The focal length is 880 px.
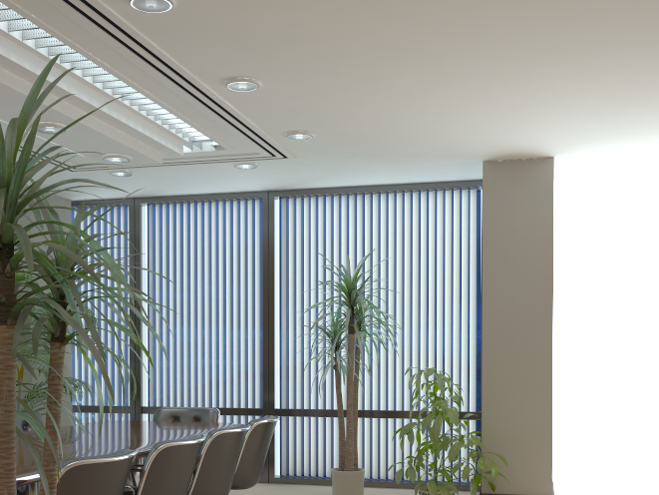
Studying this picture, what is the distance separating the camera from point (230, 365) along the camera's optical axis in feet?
30.6

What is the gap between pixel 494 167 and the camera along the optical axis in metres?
7.91

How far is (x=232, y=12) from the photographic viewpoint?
15.0 ft

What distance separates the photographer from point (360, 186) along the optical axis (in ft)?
29.7

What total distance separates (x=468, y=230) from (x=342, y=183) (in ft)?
4.37

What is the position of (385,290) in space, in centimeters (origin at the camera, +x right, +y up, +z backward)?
(56, -44, -896)

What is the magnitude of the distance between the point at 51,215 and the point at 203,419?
5.74 metres

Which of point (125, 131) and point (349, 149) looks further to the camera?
point (349, 149)

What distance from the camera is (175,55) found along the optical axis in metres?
5.18

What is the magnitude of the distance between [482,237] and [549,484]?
98.6 inches

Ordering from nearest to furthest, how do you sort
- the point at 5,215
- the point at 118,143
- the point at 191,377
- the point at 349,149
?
the point at 5,215, the point at 118,143, the point at 349,149, the point at 191,377

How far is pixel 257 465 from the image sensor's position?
21.5 feet

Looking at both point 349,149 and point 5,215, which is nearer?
point 5,215

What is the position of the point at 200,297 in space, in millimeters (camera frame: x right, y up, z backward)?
(-1381, -539, -9423)

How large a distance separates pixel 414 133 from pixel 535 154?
52.1 inches

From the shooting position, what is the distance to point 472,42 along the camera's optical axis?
5.03 metres

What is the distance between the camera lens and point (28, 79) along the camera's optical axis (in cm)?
525

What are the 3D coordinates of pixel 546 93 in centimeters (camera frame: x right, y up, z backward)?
(141, 99, -597)

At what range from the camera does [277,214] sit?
935 centimetres

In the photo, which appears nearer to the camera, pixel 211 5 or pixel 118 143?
pixel 211 5

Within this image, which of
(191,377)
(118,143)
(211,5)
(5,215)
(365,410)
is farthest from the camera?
(191,377)

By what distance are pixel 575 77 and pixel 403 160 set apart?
2.43 meters

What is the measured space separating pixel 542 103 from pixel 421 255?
299 centimetres
